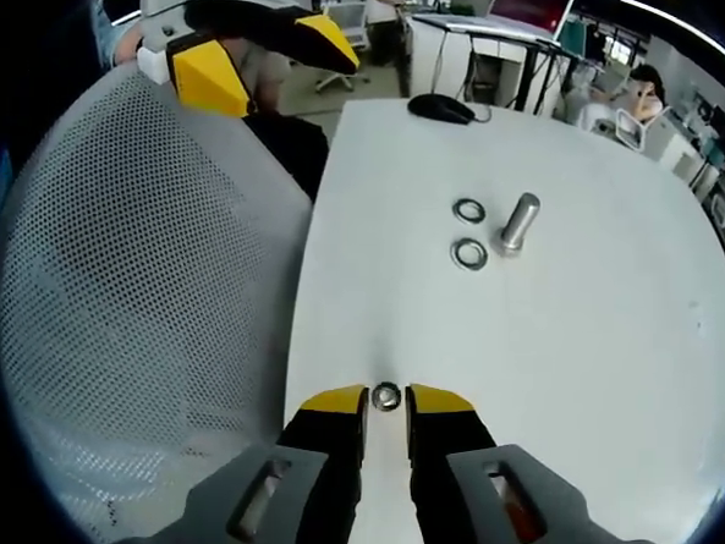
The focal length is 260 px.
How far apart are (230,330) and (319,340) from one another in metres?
0.072

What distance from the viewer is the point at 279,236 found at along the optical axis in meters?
0.238

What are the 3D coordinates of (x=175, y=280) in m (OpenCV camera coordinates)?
(-0.119, 0.005, 0.133)

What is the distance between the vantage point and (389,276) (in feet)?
0.729

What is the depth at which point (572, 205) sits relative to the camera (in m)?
0.247

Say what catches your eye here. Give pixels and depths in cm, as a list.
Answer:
- threaded stud (518,221): 18.6 cm
- small washer (386,397): 12.0 cm

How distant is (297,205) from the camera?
25.9 centimetres

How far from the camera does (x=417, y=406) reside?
8.5cm

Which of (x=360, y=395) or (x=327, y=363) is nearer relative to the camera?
(x=360, y=395)

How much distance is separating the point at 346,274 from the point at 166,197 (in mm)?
159

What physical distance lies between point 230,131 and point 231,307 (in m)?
0.140

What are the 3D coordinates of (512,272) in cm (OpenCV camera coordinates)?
(13.9, 0.0, 21.1)

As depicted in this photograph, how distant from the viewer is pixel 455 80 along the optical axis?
4.327 feet

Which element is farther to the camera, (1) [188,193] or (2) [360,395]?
(1) [188,193]

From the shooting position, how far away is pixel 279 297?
0.238 metres

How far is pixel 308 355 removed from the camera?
19.4 centimetres

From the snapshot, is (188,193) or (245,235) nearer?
(188,193)

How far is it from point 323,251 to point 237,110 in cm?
17.5
